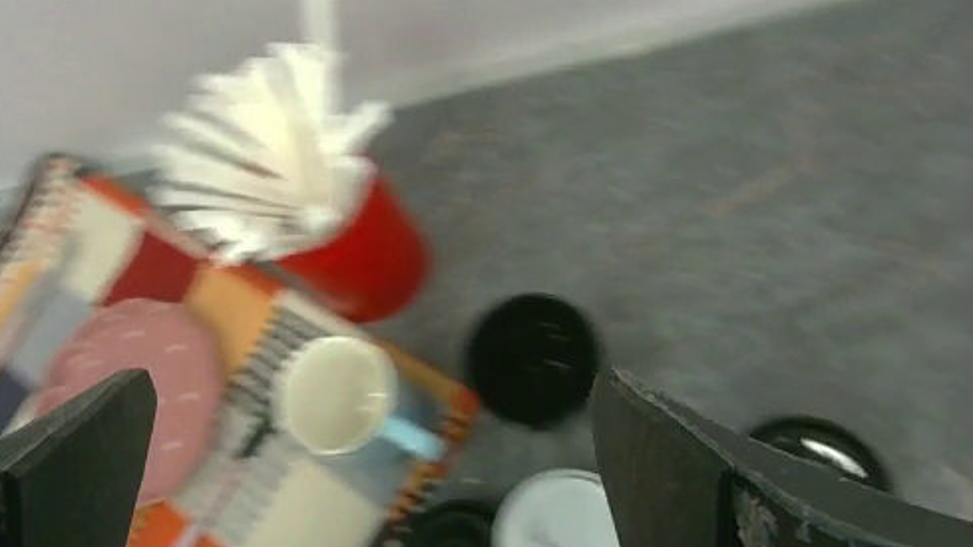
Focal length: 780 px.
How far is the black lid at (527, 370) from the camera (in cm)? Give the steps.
Actual size ≈ 8.8 cm
Edge pixels: (509, 421), (556, 296)
Size in the image = √((556 - 509)² + (421 - 296)²) = 134 px
Depth = focal length × actual size / size in the image = 780 × 8.8 / 134 = 51.2 cm
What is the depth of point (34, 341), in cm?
77.9
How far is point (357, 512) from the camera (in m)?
0.607
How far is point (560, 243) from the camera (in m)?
0.641
